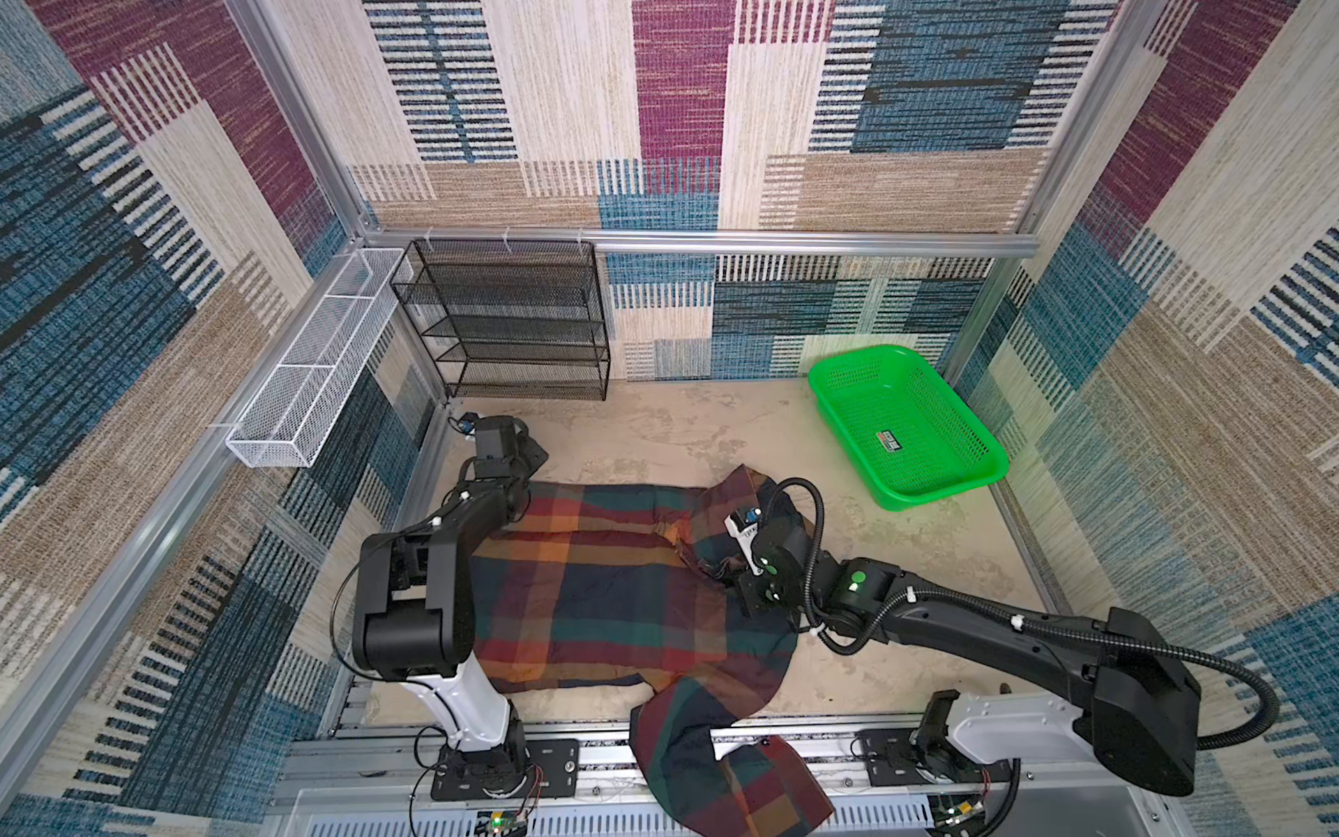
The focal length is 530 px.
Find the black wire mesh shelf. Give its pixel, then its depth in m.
(540, 331), 1.161 m
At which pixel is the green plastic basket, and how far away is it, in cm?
(909, 441), 111.6 cm
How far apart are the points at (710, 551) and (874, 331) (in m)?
0.63
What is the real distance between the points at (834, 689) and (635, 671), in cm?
30.8
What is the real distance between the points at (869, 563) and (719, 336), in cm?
69.8
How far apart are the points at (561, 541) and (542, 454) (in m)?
0.18
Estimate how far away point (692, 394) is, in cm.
121.5
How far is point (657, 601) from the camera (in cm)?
89.7
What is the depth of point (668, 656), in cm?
83.7
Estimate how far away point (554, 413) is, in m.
1.18
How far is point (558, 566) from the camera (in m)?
0.95
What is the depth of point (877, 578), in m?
0.58
